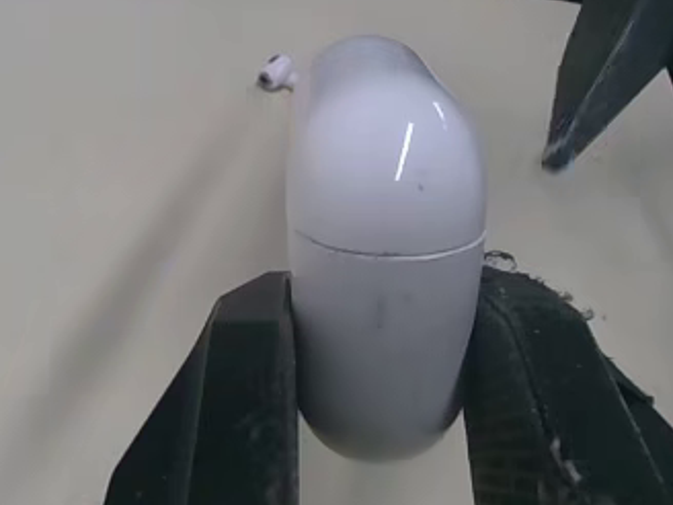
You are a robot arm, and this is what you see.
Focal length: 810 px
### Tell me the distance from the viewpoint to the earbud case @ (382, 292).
7.6 centimeters

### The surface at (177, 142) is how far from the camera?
30.6 centimeters

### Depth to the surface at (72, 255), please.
23.7 centimeters

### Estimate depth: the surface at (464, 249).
7.7 centimeters

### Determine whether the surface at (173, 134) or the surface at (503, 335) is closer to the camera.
the surface at (503, 335)

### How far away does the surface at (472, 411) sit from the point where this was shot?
8.2 centimeters

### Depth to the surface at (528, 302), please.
7.9 centimeters

